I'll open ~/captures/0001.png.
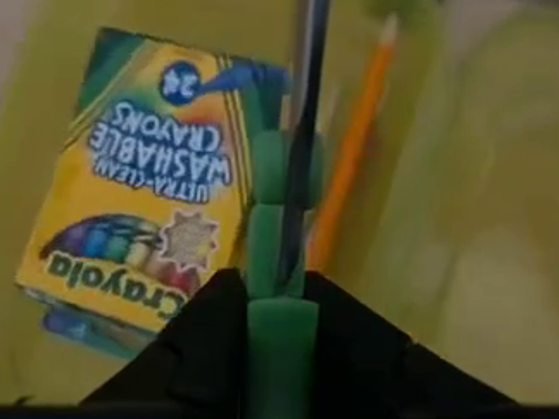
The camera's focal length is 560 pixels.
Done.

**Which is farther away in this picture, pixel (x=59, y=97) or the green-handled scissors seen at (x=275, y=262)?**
Pixel (x=59, y=97).

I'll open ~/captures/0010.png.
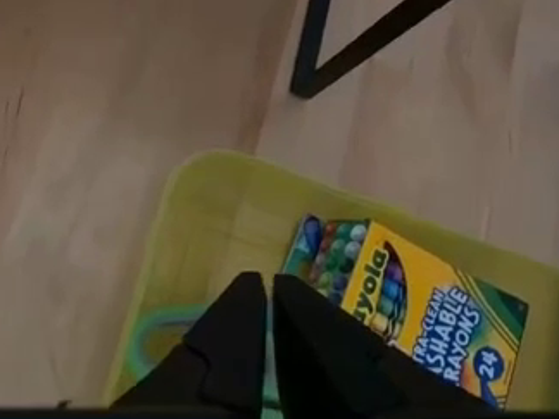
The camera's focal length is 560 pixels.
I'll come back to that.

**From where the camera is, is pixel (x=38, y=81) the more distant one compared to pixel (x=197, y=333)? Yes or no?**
Yes.

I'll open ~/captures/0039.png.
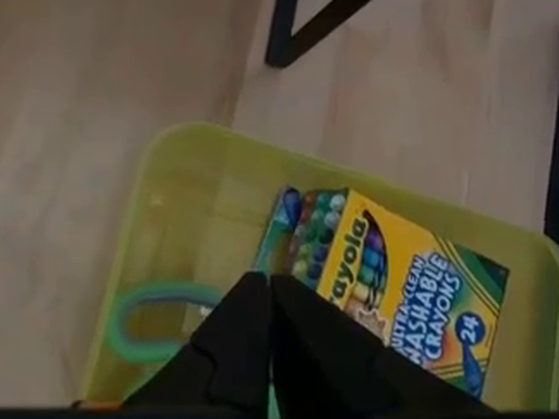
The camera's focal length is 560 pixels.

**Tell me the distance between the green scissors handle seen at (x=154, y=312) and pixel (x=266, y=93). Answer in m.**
0.120 m.

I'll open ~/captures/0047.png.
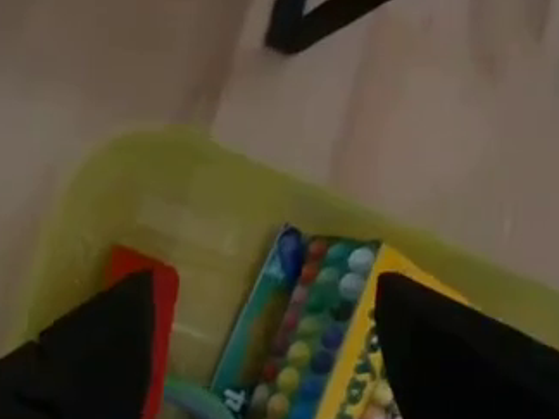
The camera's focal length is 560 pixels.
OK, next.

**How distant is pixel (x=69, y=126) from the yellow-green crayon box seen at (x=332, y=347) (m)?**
0.100 m.

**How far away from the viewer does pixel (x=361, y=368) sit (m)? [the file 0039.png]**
0.068 m.

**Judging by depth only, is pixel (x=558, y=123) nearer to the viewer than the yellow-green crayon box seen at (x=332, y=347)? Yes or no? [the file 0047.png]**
No.

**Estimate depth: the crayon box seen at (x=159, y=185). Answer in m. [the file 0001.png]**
0.196 m.

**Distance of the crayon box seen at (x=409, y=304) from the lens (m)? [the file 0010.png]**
0.260 m.

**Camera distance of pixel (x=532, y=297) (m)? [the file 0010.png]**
0.303 m.

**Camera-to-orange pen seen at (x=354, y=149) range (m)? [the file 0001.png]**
0.217 m.

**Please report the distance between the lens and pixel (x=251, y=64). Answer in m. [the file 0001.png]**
0.198 m.

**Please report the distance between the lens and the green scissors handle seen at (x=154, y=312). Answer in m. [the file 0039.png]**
0.233 m.

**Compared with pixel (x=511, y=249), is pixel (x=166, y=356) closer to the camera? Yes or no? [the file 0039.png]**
Yes.

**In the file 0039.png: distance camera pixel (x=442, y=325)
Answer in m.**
0.270 m.

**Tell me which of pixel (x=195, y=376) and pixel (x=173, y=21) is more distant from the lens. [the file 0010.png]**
Pixel (x=173, y=21).

